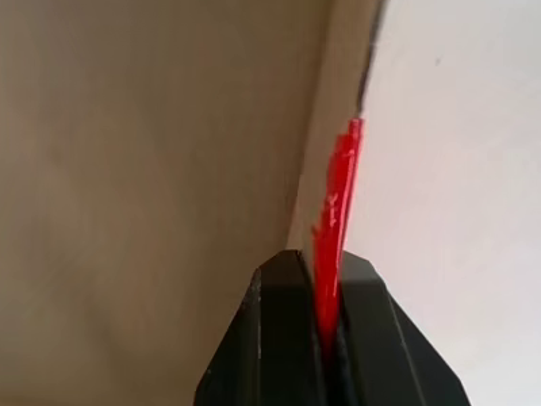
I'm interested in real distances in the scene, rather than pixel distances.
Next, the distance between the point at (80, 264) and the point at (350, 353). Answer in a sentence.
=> The real-world distance between the point at (80, 264) and the point at (350, 353) is approximately 0.111 metres.
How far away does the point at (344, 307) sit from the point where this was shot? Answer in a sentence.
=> The point at (344, 307) lies at roughly 0.068 metres from the camera.
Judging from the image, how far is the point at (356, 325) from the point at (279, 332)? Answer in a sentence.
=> The point at (279, 332) lies at a distance from the point at (356, 325) of about 0.010 metres.
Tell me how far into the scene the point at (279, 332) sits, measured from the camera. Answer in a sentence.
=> The point at (279, 332) appears at a camera distance of 0.065 metres.
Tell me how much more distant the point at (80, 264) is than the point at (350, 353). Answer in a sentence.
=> In this image, the point at (80, 264) is behind the point at (350, 353) by roughly 0.090 metres.
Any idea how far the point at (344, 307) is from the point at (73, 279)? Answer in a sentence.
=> The point at (344, 307) and the point at (73, 279) are 0.108 metres apart.
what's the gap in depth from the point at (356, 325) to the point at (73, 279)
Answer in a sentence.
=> The camera's distance to the point at (73, 279) is greater than its distance to the point at (356, 325) by 0.088 metres.
